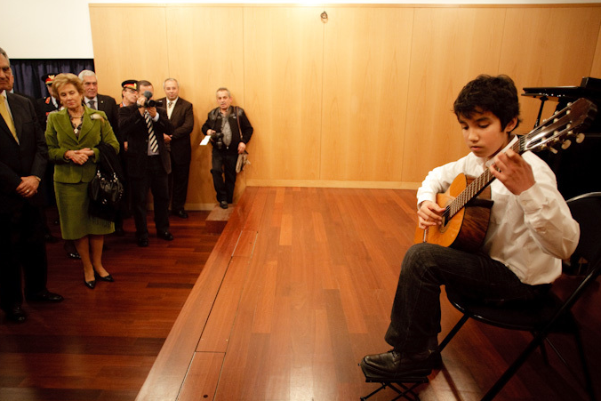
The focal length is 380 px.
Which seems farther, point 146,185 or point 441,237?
point 146,185

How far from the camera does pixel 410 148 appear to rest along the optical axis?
207 inches

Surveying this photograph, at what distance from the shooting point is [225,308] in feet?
7.18

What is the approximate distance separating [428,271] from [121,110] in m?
3.60

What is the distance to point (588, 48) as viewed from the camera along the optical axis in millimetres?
4904

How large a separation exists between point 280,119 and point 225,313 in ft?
11.9

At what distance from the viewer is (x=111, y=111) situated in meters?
4.48

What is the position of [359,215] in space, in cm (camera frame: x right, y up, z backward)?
(63, -16, -400)

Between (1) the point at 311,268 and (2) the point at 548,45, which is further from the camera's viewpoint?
(2) the point at 548,45

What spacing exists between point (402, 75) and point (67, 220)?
13.9 ft

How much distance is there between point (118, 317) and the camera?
2777mm

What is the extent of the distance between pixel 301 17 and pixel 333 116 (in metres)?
1.32

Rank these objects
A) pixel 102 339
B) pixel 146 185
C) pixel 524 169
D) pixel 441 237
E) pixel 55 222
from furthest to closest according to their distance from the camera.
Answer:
1. pixel 55 222
2. pixel 146 185
3. pixel 102 339
4. pixel 441 237
5. pixel 524 169

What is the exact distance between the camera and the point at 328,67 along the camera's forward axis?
5087mm

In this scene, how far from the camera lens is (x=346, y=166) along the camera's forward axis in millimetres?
5333

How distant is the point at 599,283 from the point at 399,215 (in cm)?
179

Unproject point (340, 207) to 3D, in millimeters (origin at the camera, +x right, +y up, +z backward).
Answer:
(461, -84, -4296)

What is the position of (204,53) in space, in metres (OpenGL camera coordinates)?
(-1.30, 1.99, -5.15)

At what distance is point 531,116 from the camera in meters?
5.09

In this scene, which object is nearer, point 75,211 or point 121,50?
point 75,211

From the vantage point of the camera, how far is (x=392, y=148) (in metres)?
5.27

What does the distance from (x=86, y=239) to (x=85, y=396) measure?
1493 millimetres

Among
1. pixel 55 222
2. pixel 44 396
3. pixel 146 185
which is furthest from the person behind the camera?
pixel 55 222
